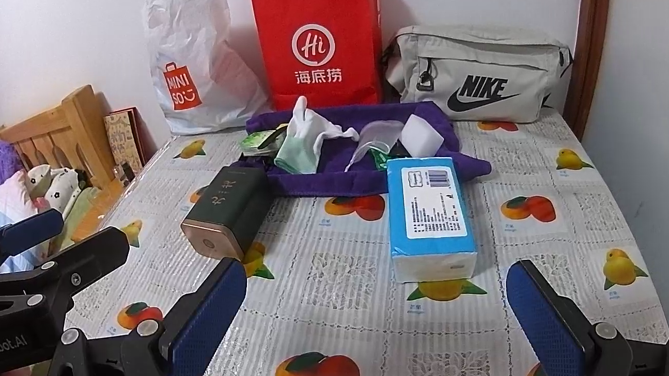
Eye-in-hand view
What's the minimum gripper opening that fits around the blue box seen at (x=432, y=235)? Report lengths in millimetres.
87 millimetres
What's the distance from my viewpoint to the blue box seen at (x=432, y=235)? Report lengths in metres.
0.322 metres
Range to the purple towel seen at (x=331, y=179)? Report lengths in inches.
17.4 inches
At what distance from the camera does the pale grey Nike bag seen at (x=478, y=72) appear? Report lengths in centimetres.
55.5 centimetres
